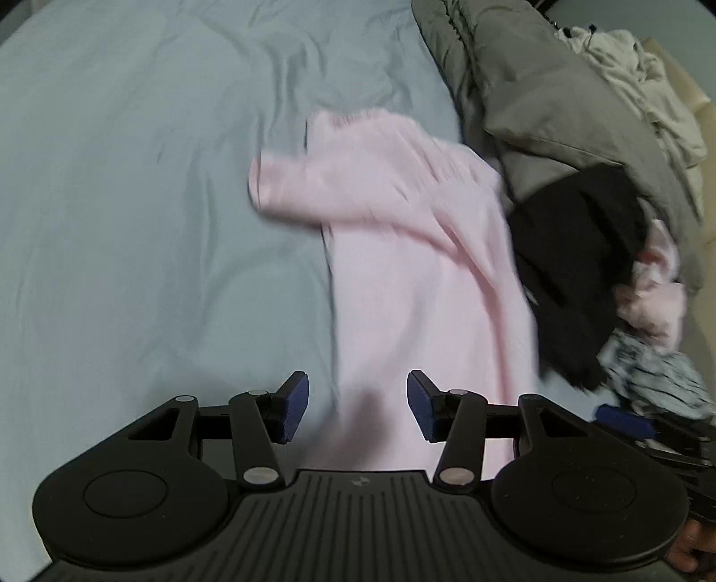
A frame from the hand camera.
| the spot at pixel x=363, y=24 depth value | 0.450 m |
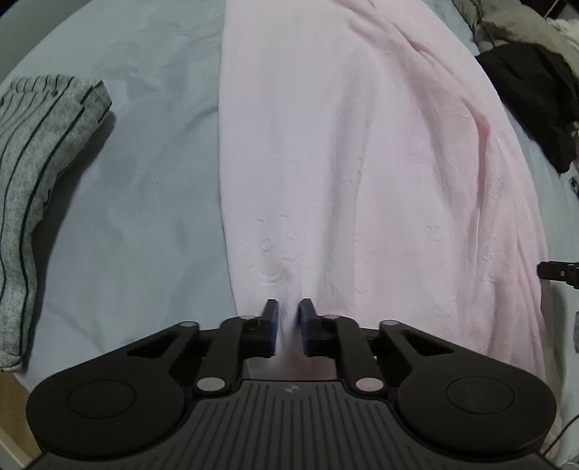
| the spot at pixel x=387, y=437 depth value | 0.043 m |
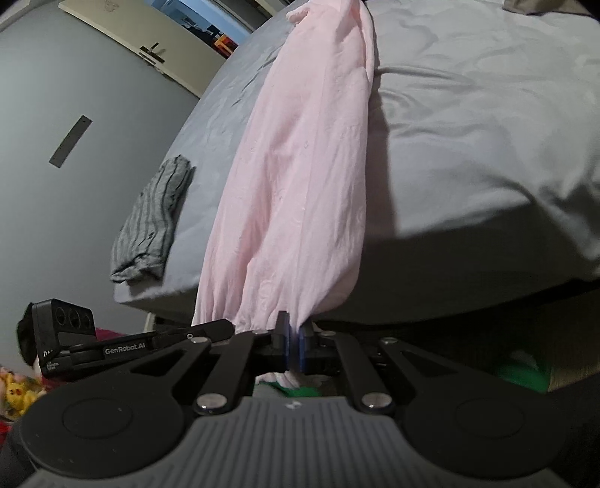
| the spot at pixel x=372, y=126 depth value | 0.244 m |
